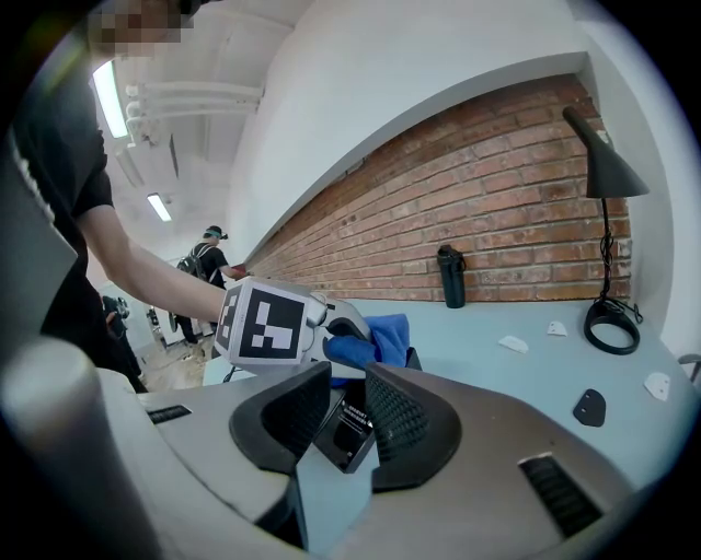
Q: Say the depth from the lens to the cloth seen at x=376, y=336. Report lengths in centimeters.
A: 22.4 centimeters
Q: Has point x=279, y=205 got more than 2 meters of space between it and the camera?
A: no
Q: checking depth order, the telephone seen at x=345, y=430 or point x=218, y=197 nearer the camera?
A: the telephone seen at x=345, y=430
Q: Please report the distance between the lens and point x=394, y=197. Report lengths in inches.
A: 24.9 inches
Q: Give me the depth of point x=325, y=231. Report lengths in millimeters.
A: 1010 millimeters
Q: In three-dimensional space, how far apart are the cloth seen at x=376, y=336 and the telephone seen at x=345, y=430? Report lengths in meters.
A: 0.134 meters
